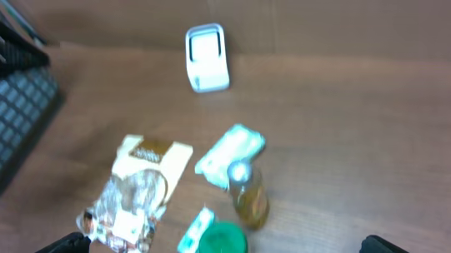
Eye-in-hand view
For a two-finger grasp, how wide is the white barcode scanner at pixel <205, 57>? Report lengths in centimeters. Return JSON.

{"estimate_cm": 9.4}

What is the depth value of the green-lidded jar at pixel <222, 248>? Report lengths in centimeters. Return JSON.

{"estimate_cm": 36.1}

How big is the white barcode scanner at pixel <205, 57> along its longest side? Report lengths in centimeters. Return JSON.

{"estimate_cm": 15.2}

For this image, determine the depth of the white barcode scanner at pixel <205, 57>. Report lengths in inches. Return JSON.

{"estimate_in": 23.4}

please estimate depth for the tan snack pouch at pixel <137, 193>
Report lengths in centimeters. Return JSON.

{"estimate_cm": 49.8}

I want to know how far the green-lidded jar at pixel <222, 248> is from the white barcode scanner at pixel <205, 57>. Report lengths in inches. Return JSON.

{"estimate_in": 16.1}

